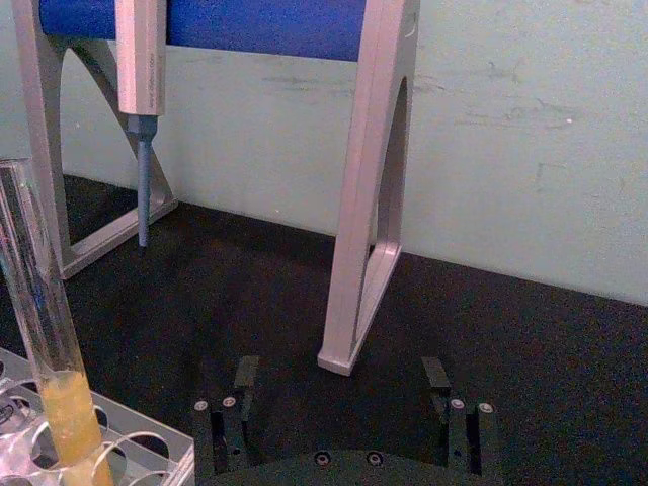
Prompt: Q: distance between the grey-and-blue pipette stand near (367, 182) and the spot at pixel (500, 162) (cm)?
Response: That's roughly 17.2 cm.

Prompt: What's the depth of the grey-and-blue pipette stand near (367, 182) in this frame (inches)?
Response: It's about 9.4 in away.

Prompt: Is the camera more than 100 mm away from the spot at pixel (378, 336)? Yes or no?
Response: Yes.

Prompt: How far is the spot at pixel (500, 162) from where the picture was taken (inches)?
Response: About 13.7 in from the camera.

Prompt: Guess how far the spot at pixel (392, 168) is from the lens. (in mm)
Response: The spot at pixel (392, 168) sits about 335 mm away.

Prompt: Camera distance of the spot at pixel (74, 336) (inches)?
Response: It's about 6.9 in away.

